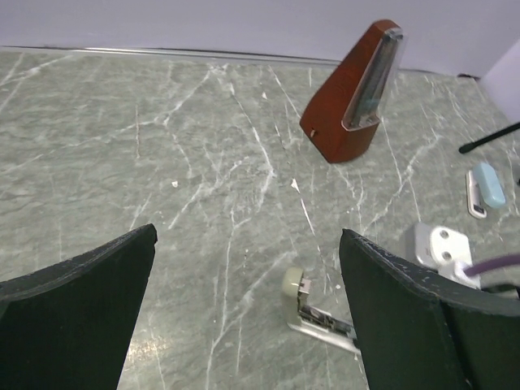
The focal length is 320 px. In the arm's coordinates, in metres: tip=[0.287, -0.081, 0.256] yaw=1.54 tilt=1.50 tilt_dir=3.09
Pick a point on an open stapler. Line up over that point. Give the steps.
Open stapler: pixel (313, 312)
Spot straight below the gripper: (200, 339)
Gap right in the picture ≈ 0.128 m
Gap up in the picture ≈ 0.035 m
Picture right, in the arm's axes = (cos(yaw), sin(yaw)) = (cos(1.54), sin(1.54)) = (0.031, 1.000)
Picture up, in the arm's axes = (-sin(yaw), cos(yaw)) = (-1.000, 0.031)
Move = gap right × picture right + gap up × picture up = 0.128 × (0.031, 1.000) + 0.035 × (-1.000, 0.031) = (-0.031, 0.129) m
Goal = tip + move = (0.287, -0.081) + (-0.031, 0.129) = (0.256, 0.048) m
Length of the move = √((-0.031)² + 0.129²) = 0.133 m
Lined up before moving (within 0.02 m)? 0.133 ≥ 0.02, so no
